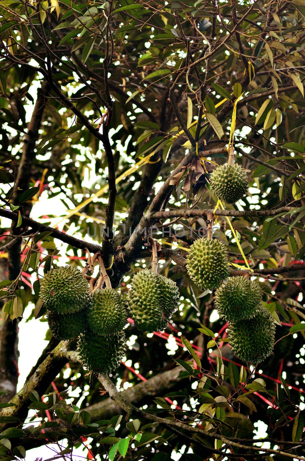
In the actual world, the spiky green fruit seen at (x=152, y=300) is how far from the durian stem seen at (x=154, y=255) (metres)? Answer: Approx. 0.25m
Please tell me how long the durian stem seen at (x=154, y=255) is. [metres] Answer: Approx. 0.14m
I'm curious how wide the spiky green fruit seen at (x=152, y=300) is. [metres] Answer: Approx. 0.18m
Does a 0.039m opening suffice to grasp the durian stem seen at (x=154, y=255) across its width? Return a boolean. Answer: True
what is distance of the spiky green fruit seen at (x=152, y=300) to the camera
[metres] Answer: Approx. 2.09m
